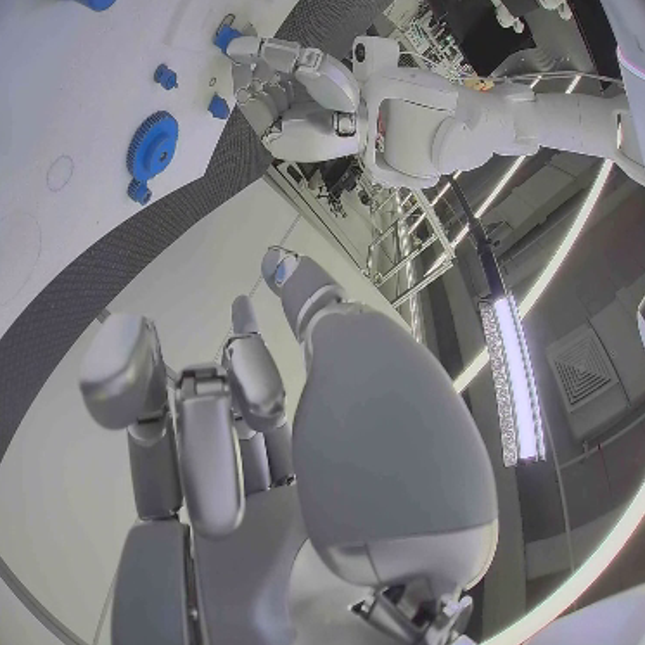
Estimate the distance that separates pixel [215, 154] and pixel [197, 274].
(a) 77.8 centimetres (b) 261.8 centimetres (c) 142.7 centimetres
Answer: a
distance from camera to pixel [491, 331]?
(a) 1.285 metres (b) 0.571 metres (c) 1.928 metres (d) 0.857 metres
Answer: b
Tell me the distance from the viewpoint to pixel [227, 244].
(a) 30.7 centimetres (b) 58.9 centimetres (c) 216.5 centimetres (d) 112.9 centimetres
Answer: d
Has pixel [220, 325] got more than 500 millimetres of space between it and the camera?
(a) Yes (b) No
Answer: a
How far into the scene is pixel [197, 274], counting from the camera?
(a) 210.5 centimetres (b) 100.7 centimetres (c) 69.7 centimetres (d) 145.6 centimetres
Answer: b
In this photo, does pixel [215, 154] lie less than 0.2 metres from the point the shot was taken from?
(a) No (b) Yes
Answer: a
